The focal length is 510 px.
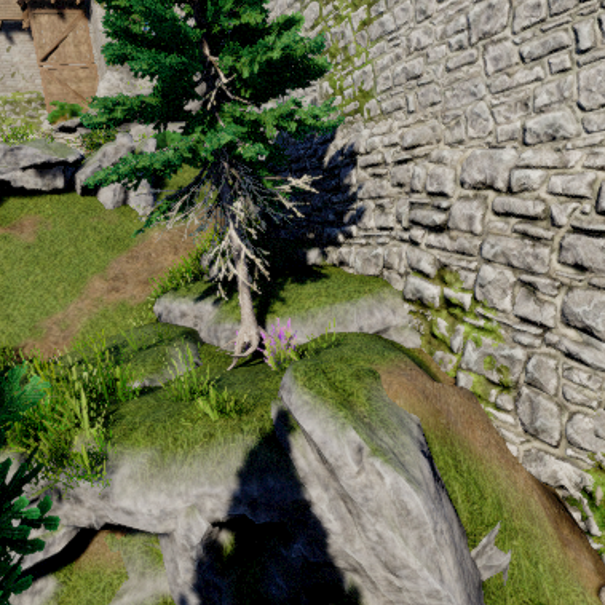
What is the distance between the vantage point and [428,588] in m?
5.35

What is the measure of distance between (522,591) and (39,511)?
6313mm

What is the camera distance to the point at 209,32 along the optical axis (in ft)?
30.4

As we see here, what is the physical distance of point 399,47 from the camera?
9.44 meters

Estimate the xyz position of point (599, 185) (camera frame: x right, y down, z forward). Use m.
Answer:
(3.67, -1.50, 6.59)

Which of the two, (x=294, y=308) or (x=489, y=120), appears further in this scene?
(x=294, y=308)

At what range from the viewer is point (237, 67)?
8.63 m

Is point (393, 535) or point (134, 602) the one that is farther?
point (134, 602)

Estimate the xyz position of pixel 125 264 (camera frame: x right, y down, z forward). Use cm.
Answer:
(-560, -125, 1559)

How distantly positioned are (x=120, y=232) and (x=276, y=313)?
30.0 ft

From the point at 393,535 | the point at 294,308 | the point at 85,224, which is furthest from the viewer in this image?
the point at 85,224

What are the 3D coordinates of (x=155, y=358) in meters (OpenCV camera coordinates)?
(-2.78, 1.00, 9.54)

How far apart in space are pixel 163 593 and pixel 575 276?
6524 mm

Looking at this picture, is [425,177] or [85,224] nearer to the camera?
[425,177]

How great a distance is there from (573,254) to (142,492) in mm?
6124

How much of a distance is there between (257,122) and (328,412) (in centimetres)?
541

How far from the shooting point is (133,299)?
47.2 feet

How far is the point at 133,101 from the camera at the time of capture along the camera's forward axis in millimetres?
7883

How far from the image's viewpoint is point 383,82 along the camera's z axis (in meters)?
10.1

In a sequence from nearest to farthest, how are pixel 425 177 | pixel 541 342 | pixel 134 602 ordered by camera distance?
pixel 134 602 → pixel 541 342 → pixel 425 177

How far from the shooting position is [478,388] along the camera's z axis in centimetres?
840

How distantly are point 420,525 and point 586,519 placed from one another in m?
2.91

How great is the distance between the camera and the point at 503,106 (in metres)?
7.77
